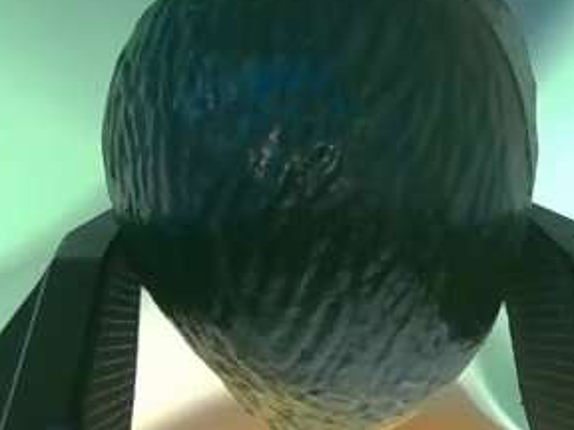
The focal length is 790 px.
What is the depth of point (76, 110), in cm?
18.5
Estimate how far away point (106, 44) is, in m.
0.179
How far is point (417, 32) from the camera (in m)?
0.091
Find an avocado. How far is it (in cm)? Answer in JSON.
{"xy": [319, 146], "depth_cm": 8.7}
